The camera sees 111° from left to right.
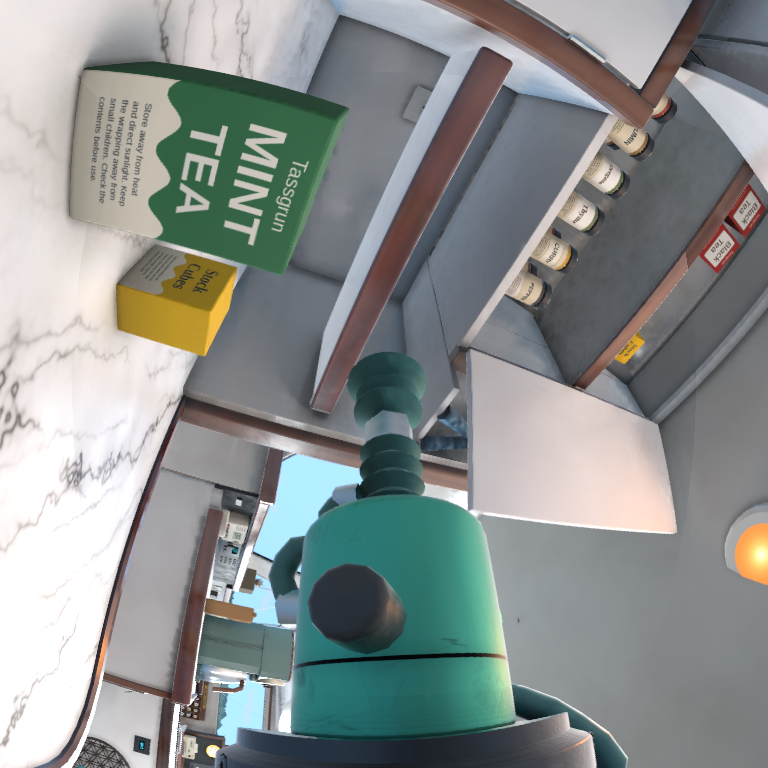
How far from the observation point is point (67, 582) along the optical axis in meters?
0.20

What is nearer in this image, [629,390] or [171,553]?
[629,390]

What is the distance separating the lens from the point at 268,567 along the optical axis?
2256 mm

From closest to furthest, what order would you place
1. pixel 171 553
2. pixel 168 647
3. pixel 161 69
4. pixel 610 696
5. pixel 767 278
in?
pixel 161 69 < pixel 767 278 < pixel 610 696 < pixel 168 647 < pixel 171 553

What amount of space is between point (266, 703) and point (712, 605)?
15.635ft

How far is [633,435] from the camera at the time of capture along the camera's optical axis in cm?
62.3

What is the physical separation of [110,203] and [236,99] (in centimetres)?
7.2

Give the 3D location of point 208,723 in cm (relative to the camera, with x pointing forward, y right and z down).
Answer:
(306.7, -202.2, 391.2)

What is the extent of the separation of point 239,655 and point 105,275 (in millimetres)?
1713

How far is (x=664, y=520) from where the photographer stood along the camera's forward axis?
55.7 centimetres

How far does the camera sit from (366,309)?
455mm

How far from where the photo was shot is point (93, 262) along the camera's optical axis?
0.556 feet

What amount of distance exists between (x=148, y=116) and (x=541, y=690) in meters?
1.19

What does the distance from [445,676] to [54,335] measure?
21.4 cm

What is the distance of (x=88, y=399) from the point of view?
21.1 centimetres

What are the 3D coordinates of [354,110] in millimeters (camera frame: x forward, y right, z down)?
(609, -54, -503)

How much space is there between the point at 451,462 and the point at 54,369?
571 millimetres

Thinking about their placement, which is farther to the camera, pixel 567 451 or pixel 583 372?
pixel 583 372

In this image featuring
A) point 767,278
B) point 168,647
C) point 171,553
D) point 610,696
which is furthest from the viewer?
point 171,553

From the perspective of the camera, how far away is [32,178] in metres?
0.09

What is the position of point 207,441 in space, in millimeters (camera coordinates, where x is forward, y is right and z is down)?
(1199, -576, 187)

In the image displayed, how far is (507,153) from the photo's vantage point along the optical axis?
1.871 feet
